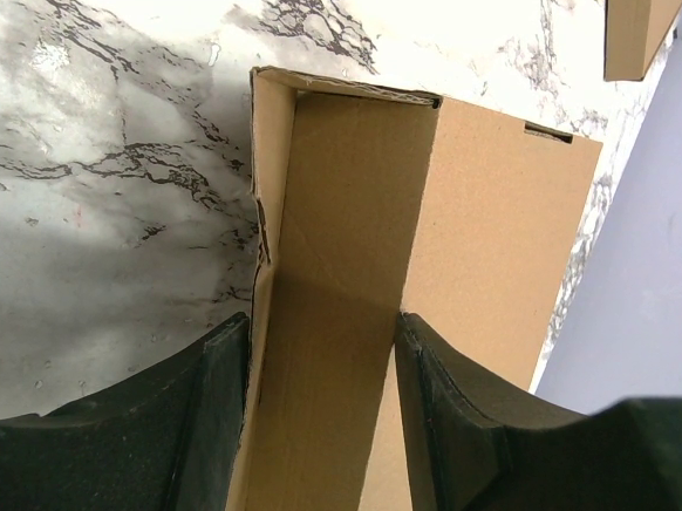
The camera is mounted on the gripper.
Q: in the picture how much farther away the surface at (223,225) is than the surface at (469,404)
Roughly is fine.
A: Something like 0.09 m.
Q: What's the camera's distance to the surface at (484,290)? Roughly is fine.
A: Its depth is about 0.19 m.
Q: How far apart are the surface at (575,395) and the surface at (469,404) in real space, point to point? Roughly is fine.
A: Around 0.66 m, point to point.
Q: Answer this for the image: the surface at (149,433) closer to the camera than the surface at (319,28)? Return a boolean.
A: True
